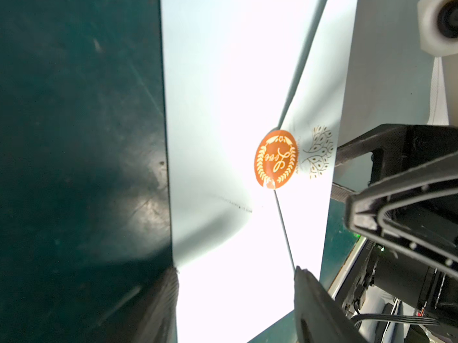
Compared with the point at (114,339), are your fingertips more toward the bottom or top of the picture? Top.
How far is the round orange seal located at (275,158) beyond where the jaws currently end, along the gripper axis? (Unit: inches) 1.9 in.
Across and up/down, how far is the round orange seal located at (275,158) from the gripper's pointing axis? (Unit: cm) Right by 2.1 cm, then up by 3.2 cm.
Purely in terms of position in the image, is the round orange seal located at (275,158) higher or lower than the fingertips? Higher.
